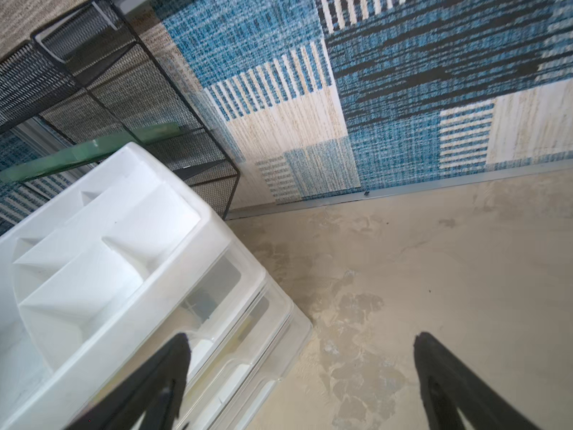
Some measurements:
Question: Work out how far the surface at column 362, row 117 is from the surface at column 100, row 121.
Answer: 513 millimeters

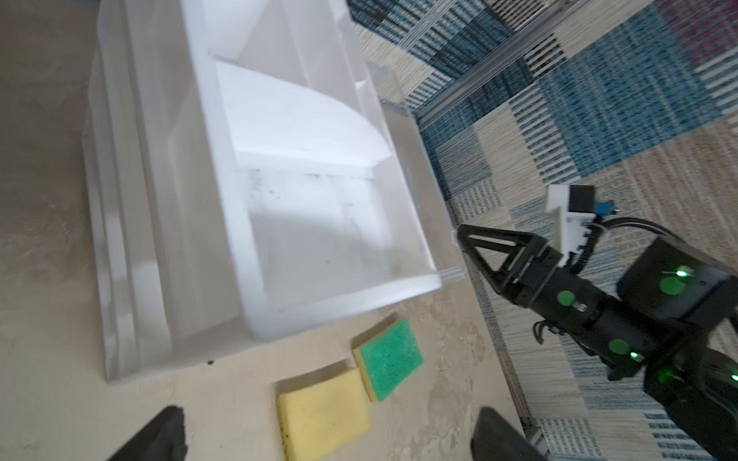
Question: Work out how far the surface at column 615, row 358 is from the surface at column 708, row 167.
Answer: 408 millimeters

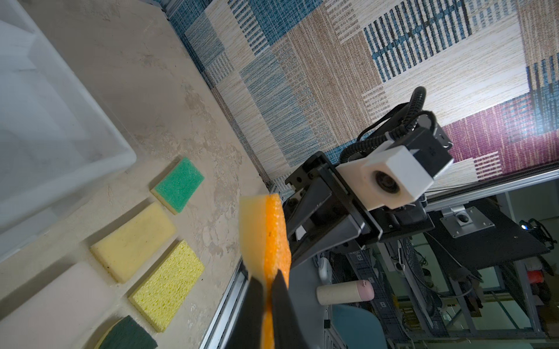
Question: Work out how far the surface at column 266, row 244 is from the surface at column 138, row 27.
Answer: 676 millimeters

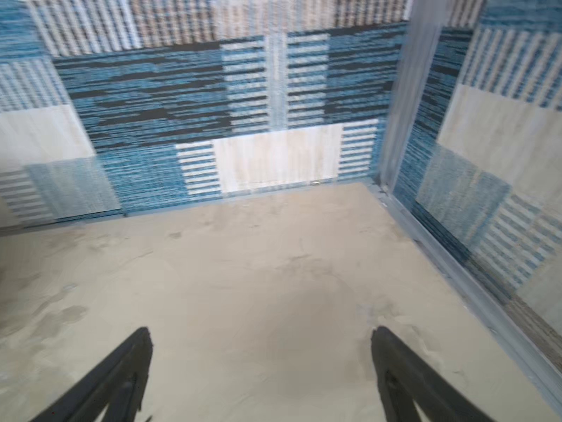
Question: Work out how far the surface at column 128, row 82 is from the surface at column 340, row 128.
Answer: 380 millimeters

